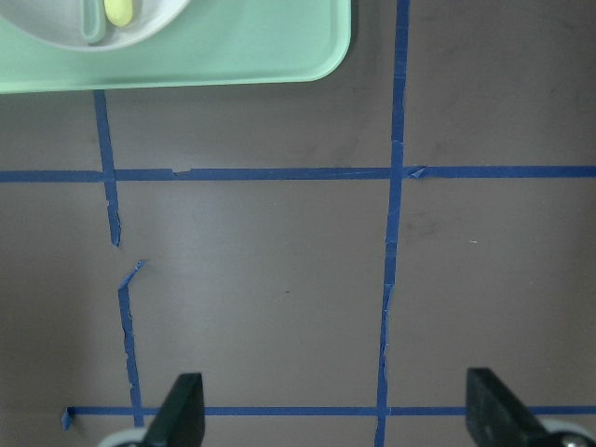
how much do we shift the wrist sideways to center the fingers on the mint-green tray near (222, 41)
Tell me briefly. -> Measured left/right from the fingertips, the mint-green tray near (222, 41) sits 7.4 cm left.
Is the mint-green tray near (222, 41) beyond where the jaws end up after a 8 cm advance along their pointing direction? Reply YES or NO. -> YES
